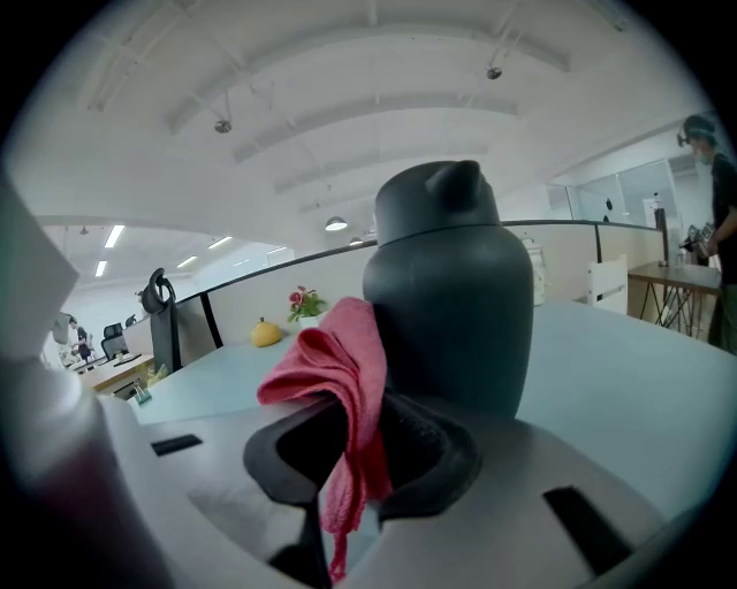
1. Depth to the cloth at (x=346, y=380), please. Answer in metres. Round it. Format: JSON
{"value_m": 0.09}
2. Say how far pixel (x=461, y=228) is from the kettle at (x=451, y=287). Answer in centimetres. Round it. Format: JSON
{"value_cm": 3}
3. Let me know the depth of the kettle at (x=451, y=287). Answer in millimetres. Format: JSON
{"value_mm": 84}
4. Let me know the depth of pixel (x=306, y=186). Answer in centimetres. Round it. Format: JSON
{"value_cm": 368}
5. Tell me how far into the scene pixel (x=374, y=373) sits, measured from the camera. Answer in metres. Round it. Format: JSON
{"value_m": 0.10}
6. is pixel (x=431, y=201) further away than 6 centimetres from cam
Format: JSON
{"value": true}
